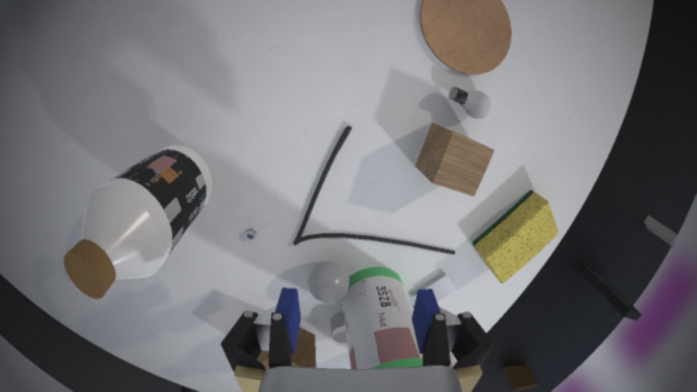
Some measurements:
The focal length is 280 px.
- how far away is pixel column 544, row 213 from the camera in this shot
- 24.0cm
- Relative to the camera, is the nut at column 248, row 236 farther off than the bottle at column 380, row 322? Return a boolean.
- true
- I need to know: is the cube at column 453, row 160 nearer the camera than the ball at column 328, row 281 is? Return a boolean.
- true
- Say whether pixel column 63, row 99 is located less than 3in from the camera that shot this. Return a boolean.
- false
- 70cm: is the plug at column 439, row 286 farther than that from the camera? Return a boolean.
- false
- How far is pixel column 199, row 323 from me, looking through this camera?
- 29.1cm
